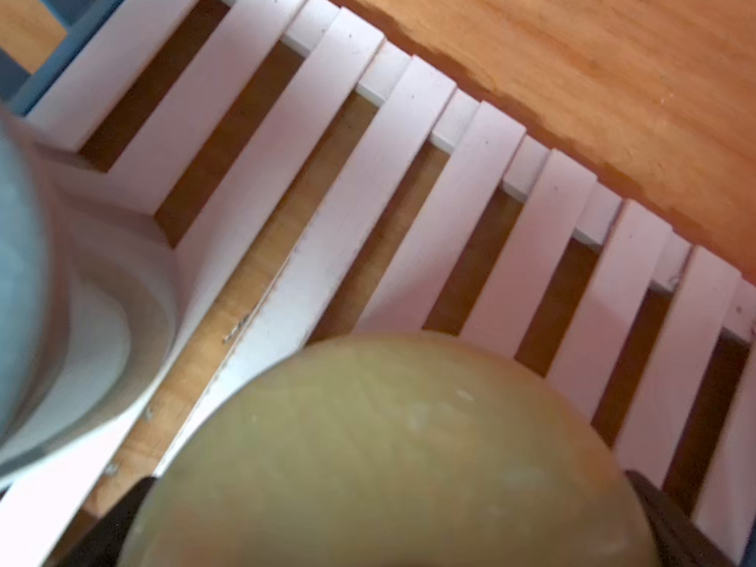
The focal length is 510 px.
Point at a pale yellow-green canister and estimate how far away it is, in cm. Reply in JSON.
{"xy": [387, 479], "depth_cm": 6.6}
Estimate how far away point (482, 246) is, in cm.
18.8
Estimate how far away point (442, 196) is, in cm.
18.1
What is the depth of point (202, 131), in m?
0.17
